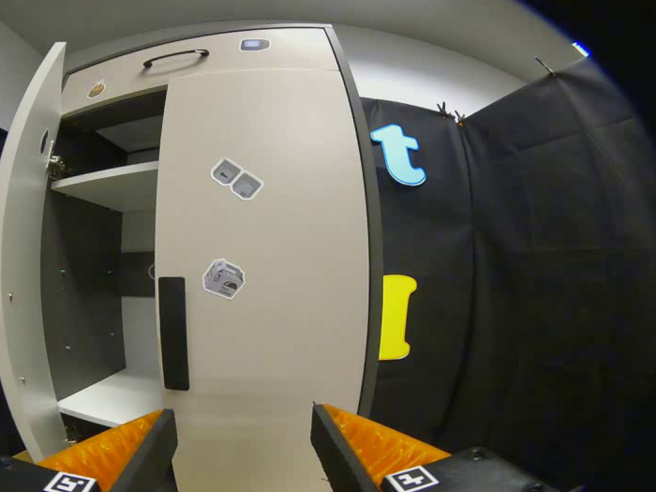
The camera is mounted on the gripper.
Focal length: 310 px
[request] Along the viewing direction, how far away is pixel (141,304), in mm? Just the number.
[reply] 606
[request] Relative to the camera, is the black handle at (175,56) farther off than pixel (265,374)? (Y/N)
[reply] Y
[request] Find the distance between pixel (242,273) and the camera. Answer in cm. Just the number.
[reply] 31.9
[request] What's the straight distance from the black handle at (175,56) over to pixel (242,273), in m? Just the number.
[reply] 0.440
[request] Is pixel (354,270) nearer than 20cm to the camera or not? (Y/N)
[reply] N
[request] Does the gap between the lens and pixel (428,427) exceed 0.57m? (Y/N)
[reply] Y
